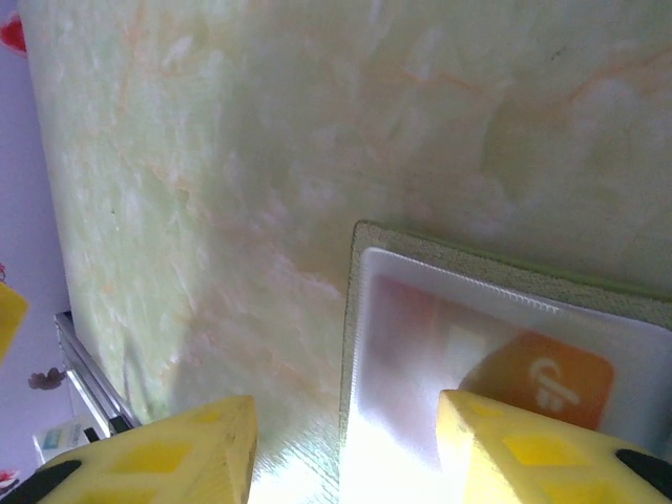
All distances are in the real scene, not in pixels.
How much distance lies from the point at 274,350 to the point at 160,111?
0.13m

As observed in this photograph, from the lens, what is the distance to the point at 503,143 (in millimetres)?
86

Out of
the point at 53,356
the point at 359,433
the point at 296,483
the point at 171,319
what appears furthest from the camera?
the point at 53,356

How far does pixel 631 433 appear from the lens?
7.1 centimetres

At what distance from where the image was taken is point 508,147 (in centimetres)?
8.6

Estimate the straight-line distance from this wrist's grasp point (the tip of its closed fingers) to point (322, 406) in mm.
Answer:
61

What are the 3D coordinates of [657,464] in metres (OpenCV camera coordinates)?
(0.047, 0.031, 0.060)

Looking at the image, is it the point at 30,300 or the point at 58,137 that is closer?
the point at 58,137

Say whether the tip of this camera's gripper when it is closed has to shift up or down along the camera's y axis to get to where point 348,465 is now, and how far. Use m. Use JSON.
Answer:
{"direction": "down", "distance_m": 0.035}

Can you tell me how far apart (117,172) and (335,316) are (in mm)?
200

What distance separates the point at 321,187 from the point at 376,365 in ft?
0.18

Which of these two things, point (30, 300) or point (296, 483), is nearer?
point (296, 483)

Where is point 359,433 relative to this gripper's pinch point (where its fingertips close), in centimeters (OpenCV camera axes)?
(0.5, 2.0, 3.5)

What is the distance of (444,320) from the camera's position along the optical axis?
0.10 meters

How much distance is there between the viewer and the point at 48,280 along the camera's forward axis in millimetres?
500

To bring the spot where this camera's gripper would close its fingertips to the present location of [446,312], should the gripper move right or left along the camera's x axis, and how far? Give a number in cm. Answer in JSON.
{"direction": "right", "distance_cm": 2.3}

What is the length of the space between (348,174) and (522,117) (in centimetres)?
5.1

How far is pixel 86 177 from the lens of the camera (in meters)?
0.31

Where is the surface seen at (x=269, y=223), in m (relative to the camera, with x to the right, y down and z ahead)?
(-0.026, -0.011, 0.151)

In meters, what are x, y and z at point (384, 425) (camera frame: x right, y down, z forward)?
(0.013, 0.050, 0.117)

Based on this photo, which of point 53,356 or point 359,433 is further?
point 53,356

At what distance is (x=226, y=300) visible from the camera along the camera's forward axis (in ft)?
0.61

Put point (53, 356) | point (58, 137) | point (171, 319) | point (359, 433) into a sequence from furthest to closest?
point (53, 356) > point (58, 137) > point (171, 319) > point (359, 433)

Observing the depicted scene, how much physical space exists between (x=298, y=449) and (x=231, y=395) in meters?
0.05

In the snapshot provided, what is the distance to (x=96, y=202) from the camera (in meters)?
0.30

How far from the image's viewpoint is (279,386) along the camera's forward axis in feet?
0.55
